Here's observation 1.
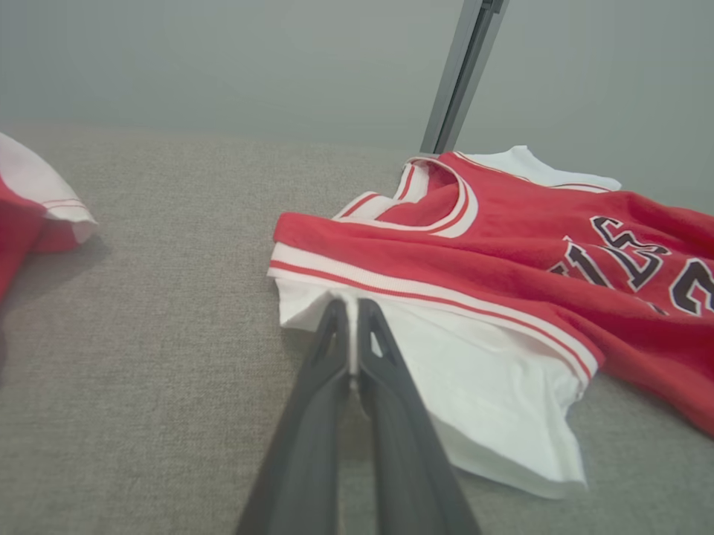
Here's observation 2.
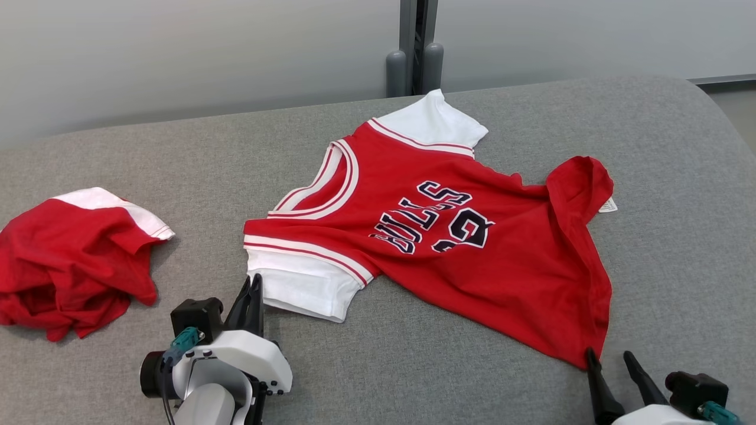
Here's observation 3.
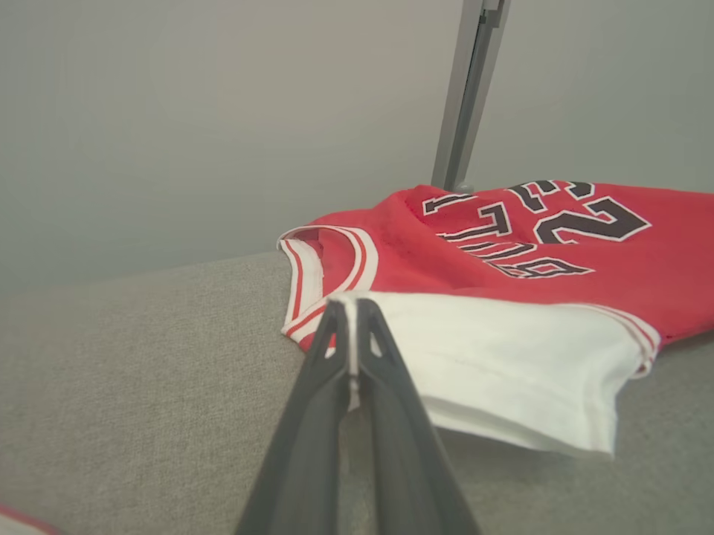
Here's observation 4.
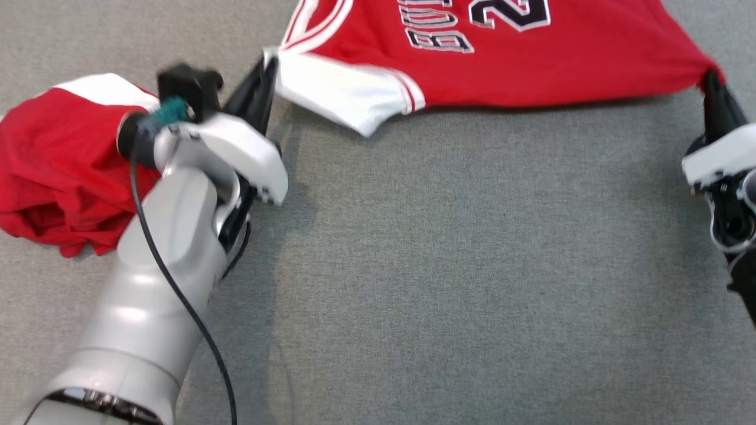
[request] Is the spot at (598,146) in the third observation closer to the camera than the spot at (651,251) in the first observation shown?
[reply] No.
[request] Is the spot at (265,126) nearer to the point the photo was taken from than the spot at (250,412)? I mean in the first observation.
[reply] No.
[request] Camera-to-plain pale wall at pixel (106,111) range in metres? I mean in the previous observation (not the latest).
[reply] 0.373 m.
